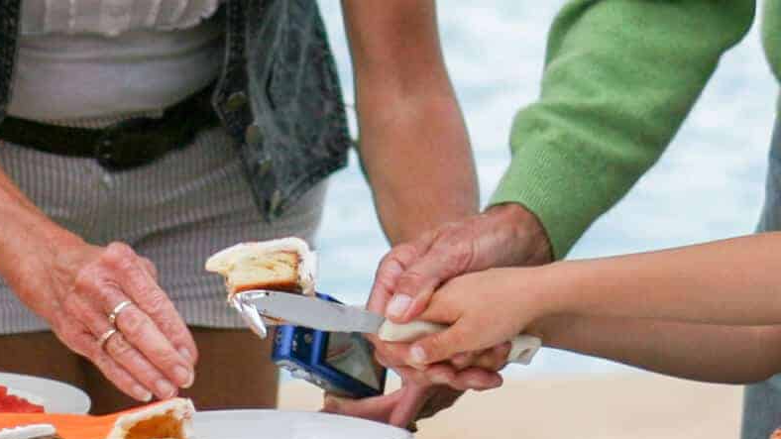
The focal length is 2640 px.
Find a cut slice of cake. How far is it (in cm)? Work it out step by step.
Pixel: (268, 267)
Edges: (206, 267), (317, 267)
Size in the image = 317 - 206 = 111 px
Real size ≈ 10.0 cm
Distance from the camera = focal length × real size / size in the image = 2640 × 10.0 / 111 = 237.8 cm
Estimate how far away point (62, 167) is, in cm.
289.5
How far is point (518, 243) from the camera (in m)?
2.67
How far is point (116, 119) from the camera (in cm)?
288.9
